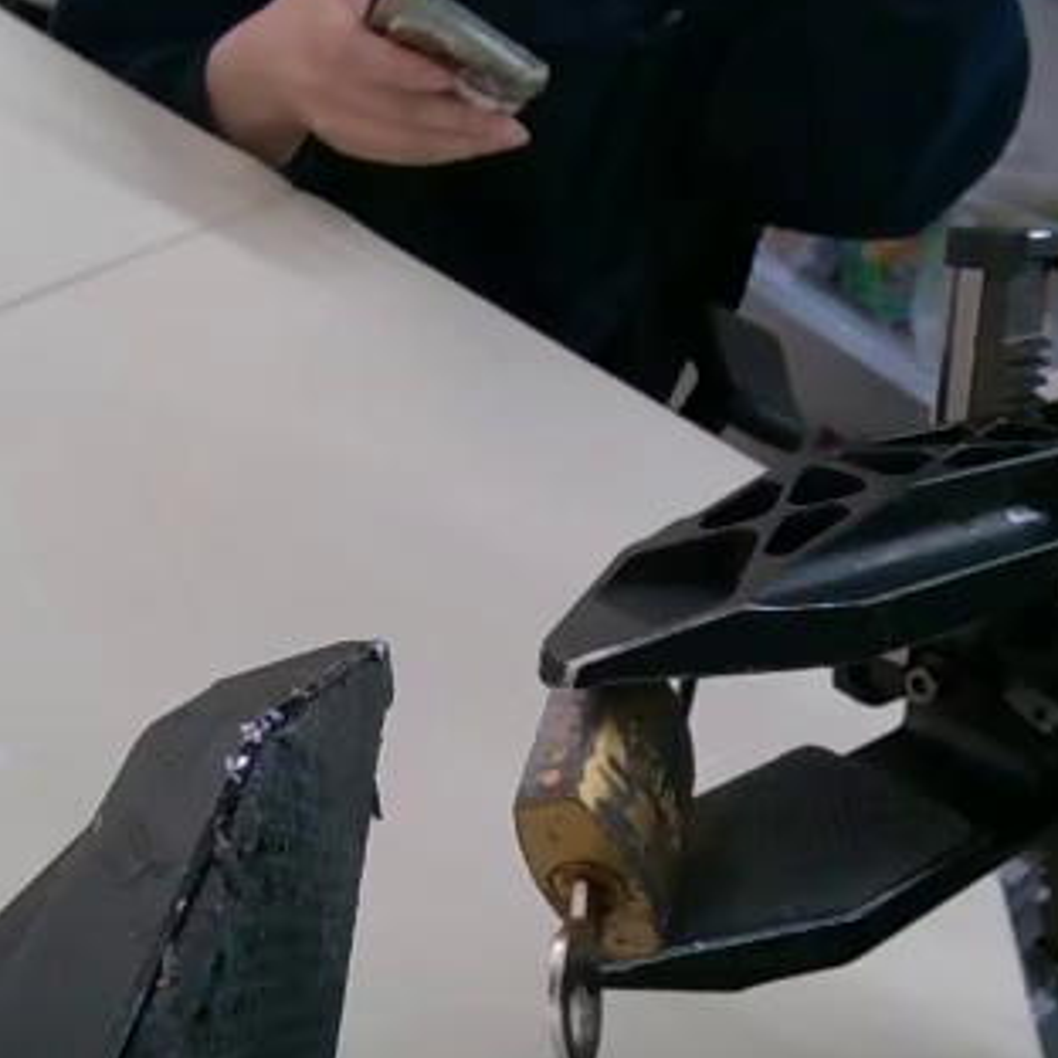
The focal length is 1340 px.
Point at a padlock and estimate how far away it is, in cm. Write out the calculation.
Pixel: (608, 798)
Endpoints: (603, 690), (603, 957)
Size in the image = 957 - 690 = 267 px
True size ~ 2.5 cm
Distance = focal length * true size / size in the image = 1340 * 2.5 / 267 = 12.5 cm
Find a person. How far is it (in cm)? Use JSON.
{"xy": [578, 8], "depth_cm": 79.4}
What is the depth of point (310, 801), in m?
0.085
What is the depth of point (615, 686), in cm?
12.4
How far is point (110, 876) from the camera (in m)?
0.068
